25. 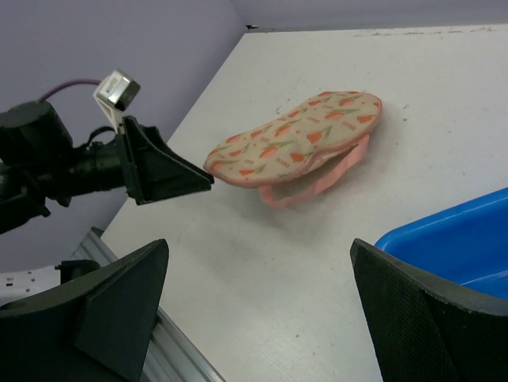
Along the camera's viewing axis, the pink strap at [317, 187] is 488 mm out.
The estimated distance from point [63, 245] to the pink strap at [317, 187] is 682 mm.
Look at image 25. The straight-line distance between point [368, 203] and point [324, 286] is 141 mm.
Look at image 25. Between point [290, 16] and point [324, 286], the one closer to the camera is point [324, 286].
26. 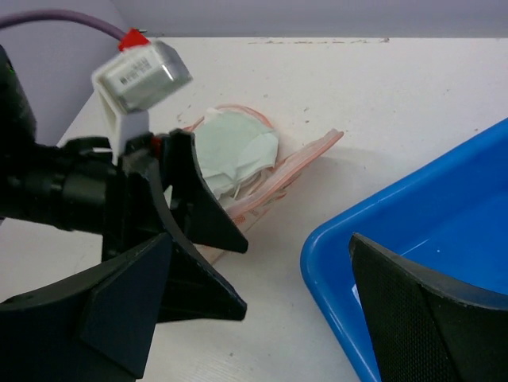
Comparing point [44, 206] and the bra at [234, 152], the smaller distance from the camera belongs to point [44, 206].
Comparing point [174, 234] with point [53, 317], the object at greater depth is point [174, 234].
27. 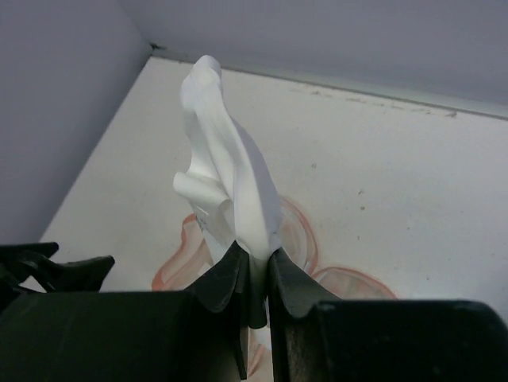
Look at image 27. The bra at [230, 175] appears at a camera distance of 143 mm.
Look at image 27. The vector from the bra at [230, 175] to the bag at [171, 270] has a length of 434 mm.
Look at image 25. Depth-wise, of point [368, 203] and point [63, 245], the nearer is point [368, 203].
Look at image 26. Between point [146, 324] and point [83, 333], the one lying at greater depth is point [146, 324].
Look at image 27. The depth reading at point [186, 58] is 716 mm.
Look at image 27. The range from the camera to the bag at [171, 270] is 531 mm.
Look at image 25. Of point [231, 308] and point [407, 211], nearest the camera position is point [407, 211].
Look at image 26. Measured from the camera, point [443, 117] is 459 mm away.
